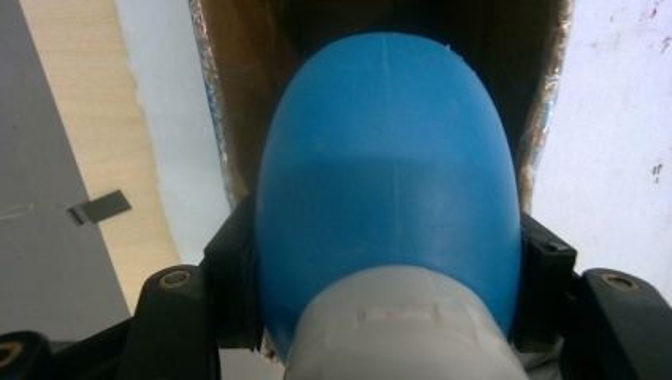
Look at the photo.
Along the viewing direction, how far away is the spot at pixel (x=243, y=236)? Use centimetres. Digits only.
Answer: 7.8
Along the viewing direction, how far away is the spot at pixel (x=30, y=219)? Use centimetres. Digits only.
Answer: 105.4
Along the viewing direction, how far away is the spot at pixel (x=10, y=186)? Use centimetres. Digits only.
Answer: 101.5
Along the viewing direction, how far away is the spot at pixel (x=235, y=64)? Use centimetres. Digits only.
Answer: 11.7
